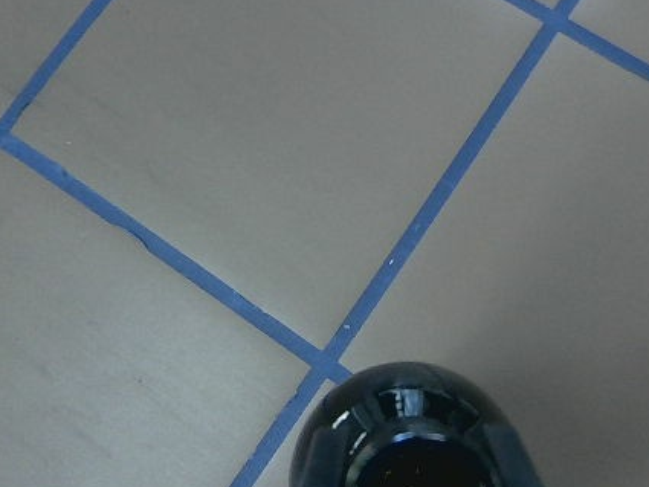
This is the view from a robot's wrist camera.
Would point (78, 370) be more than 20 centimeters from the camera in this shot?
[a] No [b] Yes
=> [b] Yes
